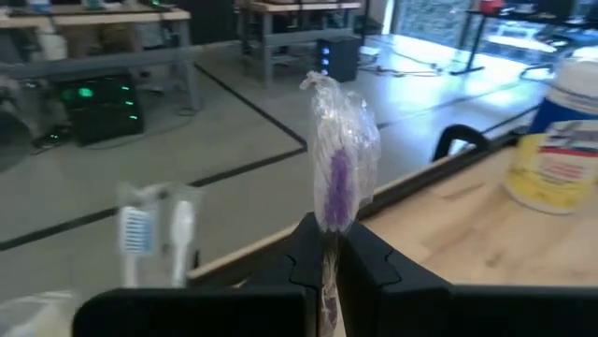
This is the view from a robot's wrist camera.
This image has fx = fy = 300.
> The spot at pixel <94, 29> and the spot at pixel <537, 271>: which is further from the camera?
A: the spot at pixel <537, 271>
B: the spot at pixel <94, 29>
B: the spot at pixel <94, 29>
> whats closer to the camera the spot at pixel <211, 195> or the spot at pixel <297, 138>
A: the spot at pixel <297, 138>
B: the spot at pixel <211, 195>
B: the spot at pixel <211, 195>
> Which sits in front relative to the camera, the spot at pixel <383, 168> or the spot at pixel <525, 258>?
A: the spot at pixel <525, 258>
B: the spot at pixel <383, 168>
A: the spot at pixel <525, 258>
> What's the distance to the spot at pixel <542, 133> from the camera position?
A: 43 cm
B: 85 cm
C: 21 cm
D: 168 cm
A: 43 cm
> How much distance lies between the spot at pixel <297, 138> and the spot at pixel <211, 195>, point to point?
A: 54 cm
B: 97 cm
B: 97 cm
